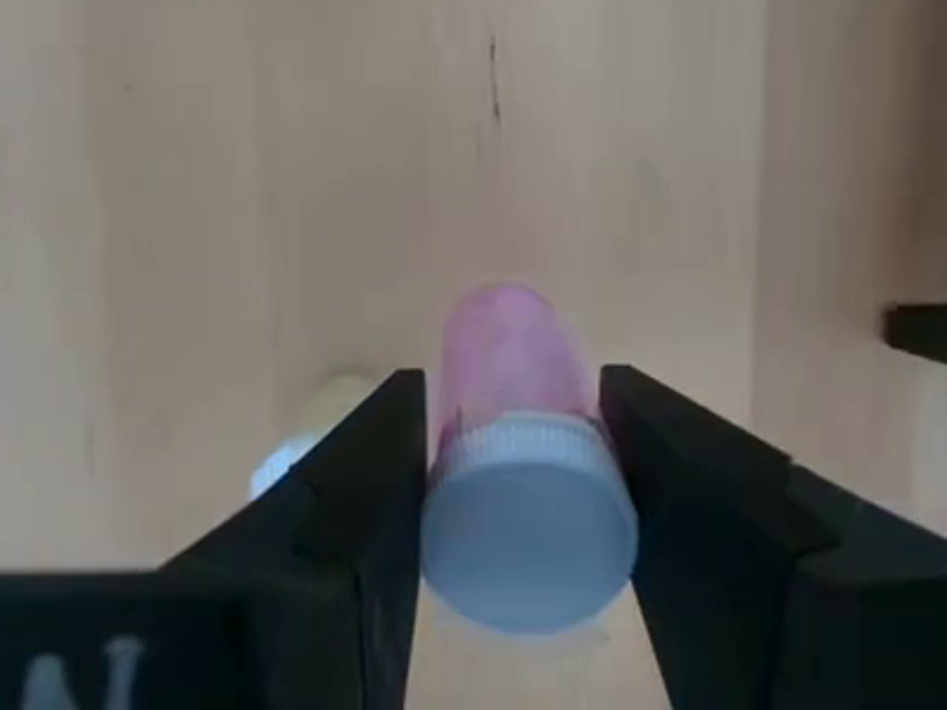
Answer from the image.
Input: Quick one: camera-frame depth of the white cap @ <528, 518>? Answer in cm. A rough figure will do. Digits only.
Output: 8
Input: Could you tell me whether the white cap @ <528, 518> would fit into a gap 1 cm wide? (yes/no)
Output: no
